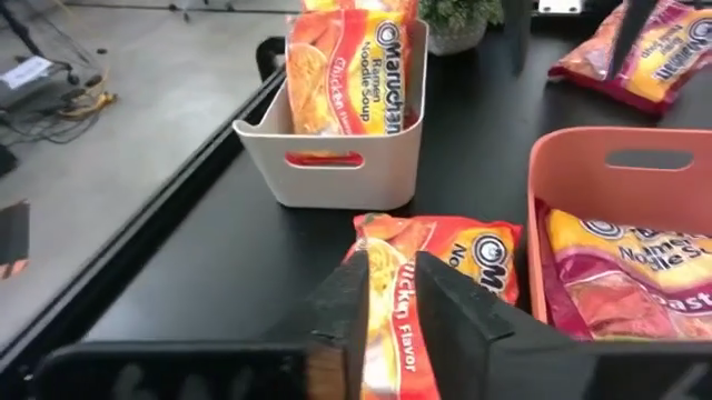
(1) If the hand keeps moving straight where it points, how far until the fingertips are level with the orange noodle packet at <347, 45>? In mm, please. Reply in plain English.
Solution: Approximately 245 mm.
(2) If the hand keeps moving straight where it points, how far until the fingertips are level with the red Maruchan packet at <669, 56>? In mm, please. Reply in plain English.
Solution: Approximately 269 mm.
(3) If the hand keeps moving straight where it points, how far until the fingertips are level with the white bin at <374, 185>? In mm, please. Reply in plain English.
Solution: Approximately 162 mm.
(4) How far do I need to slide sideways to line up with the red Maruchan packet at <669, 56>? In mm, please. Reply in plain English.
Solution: It comes to 281 mm to the right.
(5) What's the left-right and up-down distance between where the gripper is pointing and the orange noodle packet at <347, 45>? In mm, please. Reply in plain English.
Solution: 21 mm to the left and 78 mm up, then it's aligned.
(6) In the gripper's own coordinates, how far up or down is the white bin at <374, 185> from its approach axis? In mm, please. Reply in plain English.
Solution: The up/down move of the end effector in its own frame that lines it up with the white bin at <374, 185> is 24 mm down.
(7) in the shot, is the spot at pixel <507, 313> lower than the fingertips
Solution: Yes.
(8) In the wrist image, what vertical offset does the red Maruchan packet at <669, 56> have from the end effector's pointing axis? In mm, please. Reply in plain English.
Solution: Moving 71 mm up aligns it.
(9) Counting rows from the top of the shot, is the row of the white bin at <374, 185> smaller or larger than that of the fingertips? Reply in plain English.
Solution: The row number is smaller for the white bin at <374, 185>.
